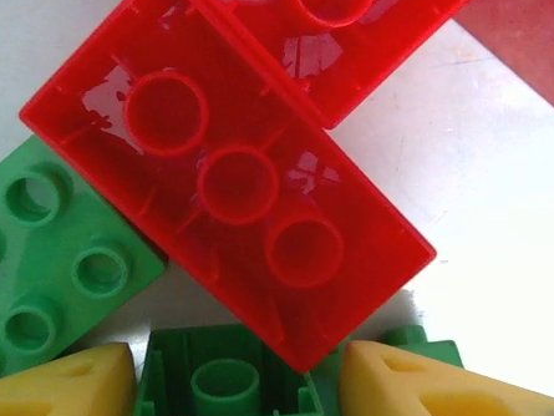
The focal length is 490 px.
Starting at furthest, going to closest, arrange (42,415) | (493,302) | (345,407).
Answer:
(493,302), (345,407), (42,415)

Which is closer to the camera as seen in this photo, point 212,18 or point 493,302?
point 212,18

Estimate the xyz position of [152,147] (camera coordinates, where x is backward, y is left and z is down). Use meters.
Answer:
(-0.074, 0.019, -0.009)

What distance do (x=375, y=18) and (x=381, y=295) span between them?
4.6 cm

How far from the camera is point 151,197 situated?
0.260 feet

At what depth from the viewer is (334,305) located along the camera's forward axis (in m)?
0.088

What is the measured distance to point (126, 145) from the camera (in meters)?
0.081

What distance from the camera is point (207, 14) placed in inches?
2.75

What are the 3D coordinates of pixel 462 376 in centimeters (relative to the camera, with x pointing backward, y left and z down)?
(-7.9, -2.8, 2.6)

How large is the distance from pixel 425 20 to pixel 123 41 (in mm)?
46

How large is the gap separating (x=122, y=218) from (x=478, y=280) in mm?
81

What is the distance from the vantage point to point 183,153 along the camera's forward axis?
7.8 centimetres

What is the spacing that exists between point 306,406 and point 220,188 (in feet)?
0.135

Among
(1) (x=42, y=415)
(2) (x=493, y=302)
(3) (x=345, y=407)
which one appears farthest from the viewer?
(2) (x=493, y=302)

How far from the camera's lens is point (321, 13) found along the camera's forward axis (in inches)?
2.98

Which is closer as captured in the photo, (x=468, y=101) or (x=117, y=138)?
(x=117, y=138)

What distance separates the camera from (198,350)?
0.100 meters

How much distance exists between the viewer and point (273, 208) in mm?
82

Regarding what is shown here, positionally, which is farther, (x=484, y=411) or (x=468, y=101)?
(x=468, y=101)

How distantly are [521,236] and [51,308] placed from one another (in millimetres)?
99

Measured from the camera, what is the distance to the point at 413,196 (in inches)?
4.23

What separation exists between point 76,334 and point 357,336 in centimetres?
6.2

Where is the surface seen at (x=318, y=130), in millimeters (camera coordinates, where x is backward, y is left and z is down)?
(-77, -6, -12)
